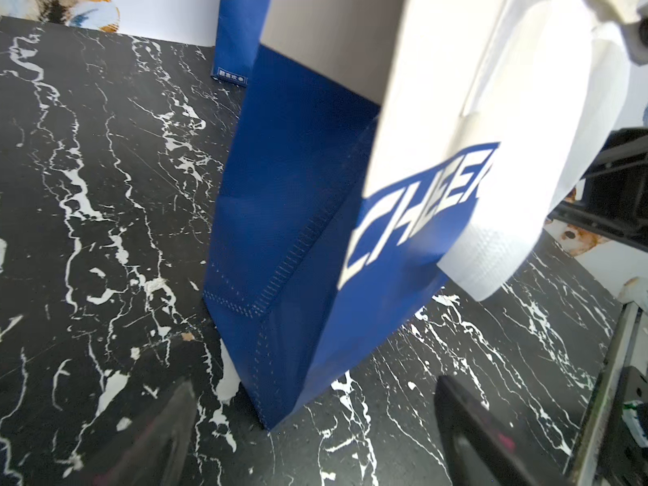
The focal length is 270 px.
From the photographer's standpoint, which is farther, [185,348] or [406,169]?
[185,348]

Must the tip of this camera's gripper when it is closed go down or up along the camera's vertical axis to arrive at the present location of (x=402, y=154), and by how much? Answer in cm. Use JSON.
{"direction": "up", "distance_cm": 6.9}

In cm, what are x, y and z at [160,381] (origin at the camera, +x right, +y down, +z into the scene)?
(-11.0, 8.6, 18.0)

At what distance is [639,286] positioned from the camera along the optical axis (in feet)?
1.703

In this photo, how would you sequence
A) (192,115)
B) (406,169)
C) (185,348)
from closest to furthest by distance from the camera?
(406,169) → (185,348) → (192,115)

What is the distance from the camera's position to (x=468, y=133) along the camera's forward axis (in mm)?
86

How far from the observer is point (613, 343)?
0.423 metres

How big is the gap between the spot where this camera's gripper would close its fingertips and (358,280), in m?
0.039

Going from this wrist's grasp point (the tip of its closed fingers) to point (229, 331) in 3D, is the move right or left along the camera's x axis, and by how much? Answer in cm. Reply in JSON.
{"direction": "left", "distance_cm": 6.6}

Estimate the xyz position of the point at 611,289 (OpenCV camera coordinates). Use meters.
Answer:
(0.561, 0.084, 0.546)

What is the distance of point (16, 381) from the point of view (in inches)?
6.05

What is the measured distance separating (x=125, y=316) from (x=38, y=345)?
4.6 cm

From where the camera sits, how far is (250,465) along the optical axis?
175 millimetres

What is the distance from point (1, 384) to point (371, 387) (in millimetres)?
243

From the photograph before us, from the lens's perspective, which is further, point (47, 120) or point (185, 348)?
point (47, 120)

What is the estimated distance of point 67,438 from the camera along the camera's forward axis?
5.91 inches

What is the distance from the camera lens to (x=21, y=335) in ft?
0.541

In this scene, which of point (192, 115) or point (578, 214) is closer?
point (578, 214)

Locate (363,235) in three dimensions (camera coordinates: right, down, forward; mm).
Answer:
(11, -2, 76)

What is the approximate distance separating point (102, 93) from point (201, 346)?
0.302m

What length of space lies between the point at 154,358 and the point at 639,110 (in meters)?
0.762

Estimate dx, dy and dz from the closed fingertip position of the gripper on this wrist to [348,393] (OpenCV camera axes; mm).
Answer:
(22, 66, 129)

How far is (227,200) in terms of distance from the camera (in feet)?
0.428

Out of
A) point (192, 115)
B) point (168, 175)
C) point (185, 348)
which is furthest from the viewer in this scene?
point (192, 115)

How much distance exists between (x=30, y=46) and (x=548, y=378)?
70.1cm

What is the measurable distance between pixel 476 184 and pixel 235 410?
195 millimetres

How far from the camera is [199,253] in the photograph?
240 mm
